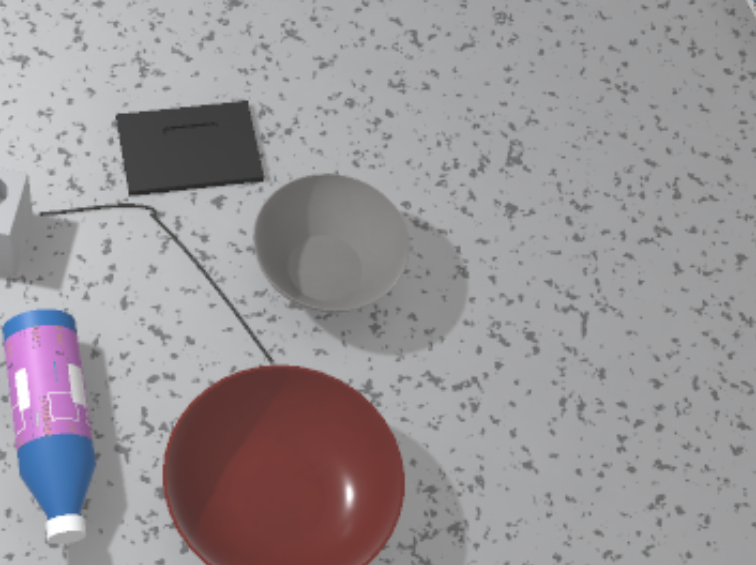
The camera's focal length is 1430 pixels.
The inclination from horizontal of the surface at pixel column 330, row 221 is 45°.
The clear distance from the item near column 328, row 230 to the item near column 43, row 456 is 161 mm.
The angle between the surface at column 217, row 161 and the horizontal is 0°.
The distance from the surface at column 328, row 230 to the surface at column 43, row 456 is 341 mm.
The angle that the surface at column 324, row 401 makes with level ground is 55°.
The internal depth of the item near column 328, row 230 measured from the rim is 48 mm.
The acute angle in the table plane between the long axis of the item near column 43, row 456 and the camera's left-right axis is 77°.
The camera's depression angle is 60°.
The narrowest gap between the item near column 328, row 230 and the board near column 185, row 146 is 53 mm.
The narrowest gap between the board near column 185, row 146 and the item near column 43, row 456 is 149 mm.
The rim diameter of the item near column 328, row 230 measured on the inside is 132 mm.
